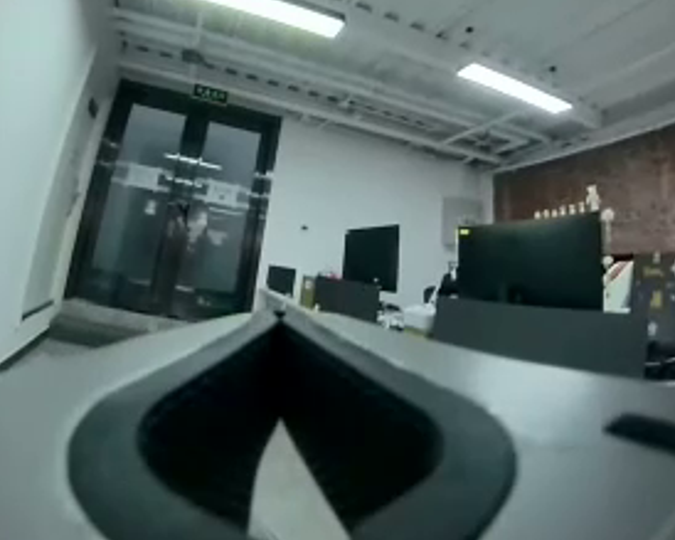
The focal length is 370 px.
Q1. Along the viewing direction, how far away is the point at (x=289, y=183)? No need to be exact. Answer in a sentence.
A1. The camera is 3.8 meters from the point at (x=289, y=183).

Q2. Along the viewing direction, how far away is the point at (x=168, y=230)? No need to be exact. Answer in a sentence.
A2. The camera is 3.3 meters from the point at (x=168, y=230).

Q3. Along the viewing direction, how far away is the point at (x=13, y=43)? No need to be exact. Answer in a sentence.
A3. The camera is 1.0 meters from the point at (x=13, y=43).

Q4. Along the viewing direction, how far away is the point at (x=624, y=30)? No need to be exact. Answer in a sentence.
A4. The camera is 2.0 meters from the point at (x=624, y=30).

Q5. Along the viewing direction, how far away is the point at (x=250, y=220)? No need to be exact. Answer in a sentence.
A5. The camera is 3.7 meters from the point at (x=250, y=220).

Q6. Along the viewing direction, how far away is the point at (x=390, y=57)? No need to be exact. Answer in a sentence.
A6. The camera is 2.7 meters from the point at (x=390, y=57).

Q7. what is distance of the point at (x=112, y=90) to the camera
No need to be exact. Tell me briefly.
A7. Looks like 2.8 meters.

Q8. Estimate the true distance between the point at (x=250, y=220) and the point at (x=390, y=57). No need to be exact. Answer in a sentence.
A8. I'd say 2.1 meters.

